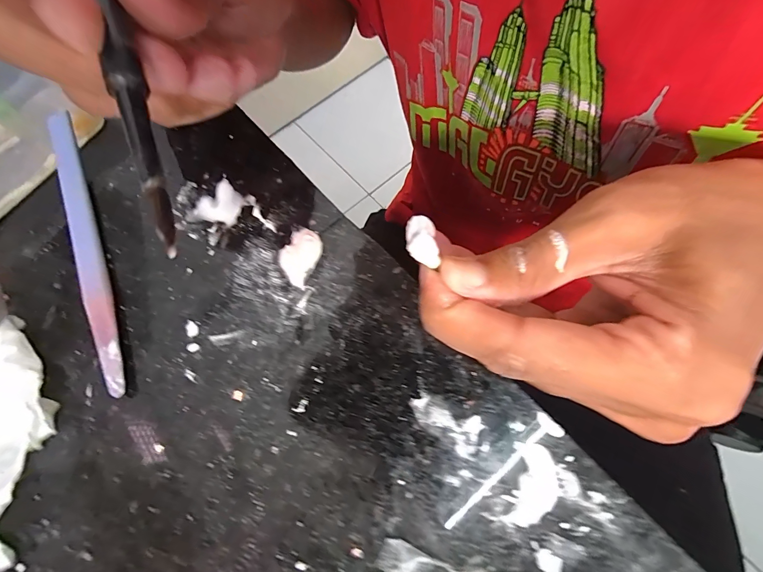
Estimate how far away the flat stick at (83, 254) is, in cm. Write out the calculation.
Endpoints: (61, 112), (117, 397)
True size ≈ 11.4 cm
Apparent size = √((117 - 61)² + (397 - 112)²) = 290 px
Focal length ≈ 360 px
Distance from the camera = focal length · true size / apparent size = 360 · 11.4 / 290 = 14.2 cm
